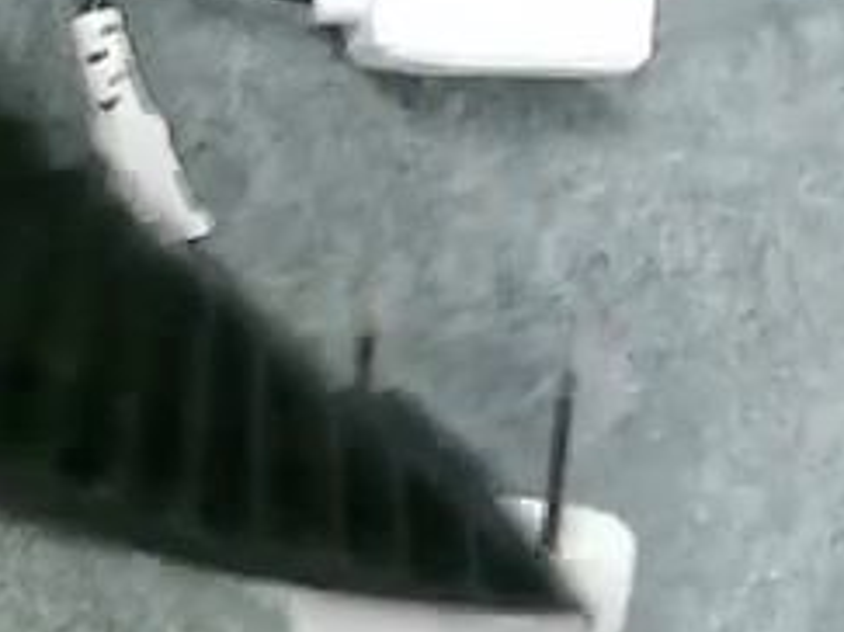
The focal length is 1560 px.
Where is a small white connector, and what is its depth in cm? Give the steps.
Position in the image: (536, 8)
Edges: (314, 6), (654, 6)
Span in pixels = 654 - 314 = 340 px
True span ≈ 5.8 cm
Depth = focal length * true span / span in pixels = 1560 * 5.8 / 340 = 26.6 cm
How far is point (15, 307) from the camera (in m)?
0.077
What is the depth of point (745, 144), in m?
0.311
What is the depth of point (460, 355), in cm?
29.2
